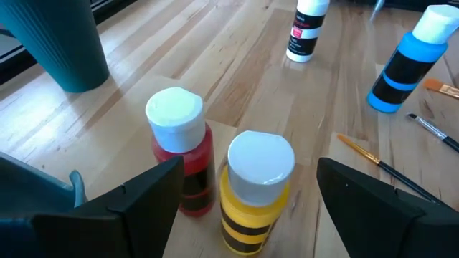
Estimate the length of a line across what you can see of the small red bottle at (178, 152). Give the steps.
Actual span ≈ 3.0 cm
Opposite edges: (156, 156), (212, 147)
Span in the image = sqrt((212 - 156)^2 + (156 - 147)^2) = 57 px
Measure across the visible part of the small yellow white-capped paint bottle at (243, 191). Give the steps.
Actual span ≈ 3.1 cm
Opposite edges: (219, 187), (287, 200)
Span in the image = sqrt((287 - 219)^2 + (200 - 187)^2) = 69 px
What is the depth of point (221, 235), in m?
0.17
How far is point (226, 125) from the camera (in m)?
0.23
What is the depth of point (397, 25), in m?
0.38
